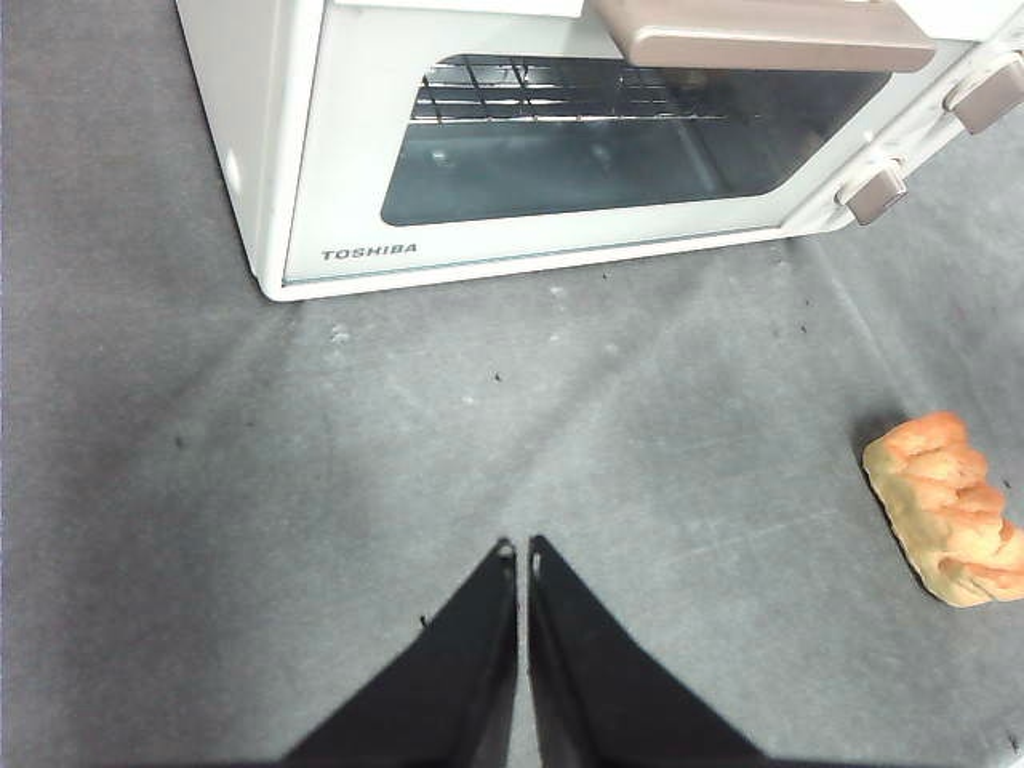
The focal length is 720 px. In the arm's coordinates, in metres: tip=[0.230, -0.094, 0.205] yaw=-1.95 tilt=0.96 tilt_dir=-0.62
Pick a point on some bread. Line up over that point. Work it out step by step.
Bread: at (925, 476)
Going straight down, the gripper lands at: (373, 695)
Offset right in the image ≈ 0.280 m
Offset up in the image ≈ 0.119 m
Image right, in the arm's axes = (cos(yaw), sin(yaw)) = (cos(-1.95), sin(-1.95)) = (-0.370, -0.929)
Image up, in the arm's axes = (-sin(yaw), cos(yaw)) = (0.929, -0.370)
Move = offset right * image right + offset up * image up = 0.280 * (-0.370, -0.929) + 0.119 * (0.929, -0.370) = (0.007, -0.304) m
Target = tip + move = (0.230, -0.094) + (0.007, -0.304) = (0.237, -0.398) m
Length of the move = sqrt(0.007^2 + (-0.304)^2) = 0.304 m
Lined up to begin with (within 0.02 m)? 0.304 >= 0.02, so no
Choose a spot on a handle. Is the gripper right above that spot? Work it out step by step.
Handle: at (823, 36)
Going straight down, the gripper lands at: (373, 695)
Offset right in the image ≈ 0.094 m
Offset up in the image ≈ 0.169 m
Image right, in the arm's axes = (cos(yaw), sin(yaw)) = (cos(-1.95), sin(-1.95)) = (-0.370, -0.929)
Image up, in the arm's axes = (-sin(yaw), cos(yaw)) = (0.929, -0.370)
Move = offset right * image right + offset up * image up = 0.094 * (-0.370, -0.929) + 0.169 * (0.929, -0.370) = (0.122, -0.150) m
Target = tip + move = (0.230, -0.094) + (0.122, -0.150) = (0.352, -0.244) m
Length of the move = sqrt(0.122^2 + (-0.150)^2) = 0.193 m
Lined up (within 0.02 m)? 0.193 >= 0.02, so no
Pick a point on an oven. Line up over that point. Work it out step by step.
Oven: at (674, 160)
Going straight down, the gripper lands at: (373, 695)
Offset right in the image ≈ 0.149 m
Offset up in the image ≈ 0.313 m
Image right, in the arm's axes = (cos(yaw), sin(yaw)) = (cos(-1.95), sin(-1.95)) = (-0.370, -0.929)
Image up, in the arm's axes = (-sin(yaw), cos(yaw)) = (0.929, -0.370)
Move = offset right * image right + offset up * image up = 0.149 * (-0.370, -0.929) + 0.313 * (0.929, -0.370) = (0.236, -0.254) m
Target = tip + move = (0.230, -0.094) + (0.236, -0.254) = (0.466, -0.348) m
Length of the move = sqrt(0.236^2 + (-0.254)^2) = 0.347 m
Lined up to begin with (within 0.02 m)? 0.347 >= 0.02, so no
